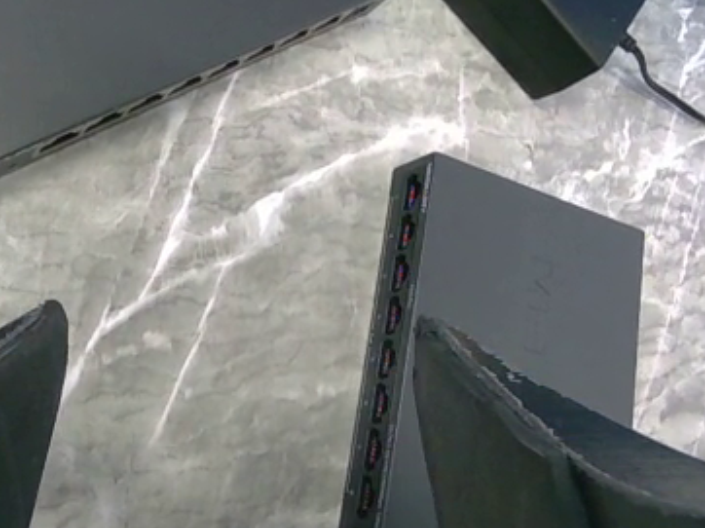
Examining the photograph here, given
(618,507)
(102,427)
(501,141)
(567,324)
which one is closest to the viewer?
(618,507)

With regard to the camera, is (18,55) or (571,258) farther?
(571,258)

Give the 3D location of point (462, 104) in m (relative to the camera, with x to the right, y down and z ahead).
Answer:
(0.042, -0.062, 0.300)

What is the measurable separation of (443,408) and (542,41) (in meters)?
0.203

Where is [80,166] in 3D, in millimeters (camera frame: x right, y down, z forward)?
(-82, -29, 222)

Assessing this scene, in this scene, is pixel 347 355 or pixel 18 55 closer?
pixel 18 55

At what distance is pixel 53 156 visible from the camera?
0.219 meters

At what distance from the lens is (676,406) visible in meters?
0.336

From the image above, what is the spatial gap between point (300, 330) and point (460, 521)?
139mm

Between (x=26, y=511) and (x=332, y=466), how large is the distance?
139mm

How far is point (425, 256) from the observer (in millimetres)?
250

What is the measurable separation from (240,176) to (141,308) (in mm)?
55

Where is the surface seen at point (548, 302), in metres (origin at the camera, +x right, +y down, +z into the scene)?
(0.067, 0.013, 0.274)

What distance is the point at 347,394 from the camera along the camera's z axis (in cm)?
25.8

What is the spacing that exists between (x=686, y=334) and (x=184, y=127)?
0.235 meters

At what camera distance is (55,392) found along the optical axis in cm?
13.9

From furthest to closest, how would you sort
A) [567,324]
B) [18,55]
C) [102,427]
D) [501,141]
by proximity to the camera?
[501,141], [567,324], [102,427], [18,55]

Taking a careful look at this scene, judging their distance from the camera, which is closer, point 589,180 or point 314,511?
point 314,511

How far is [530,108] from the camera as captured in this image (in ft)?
1.043

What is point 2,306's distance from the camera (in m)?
0.206

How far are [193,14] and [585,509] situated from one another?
0.189 meters

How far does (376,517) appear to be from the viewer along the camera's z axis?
0.231 metres

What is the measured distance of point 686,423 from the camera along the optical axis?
0.337m
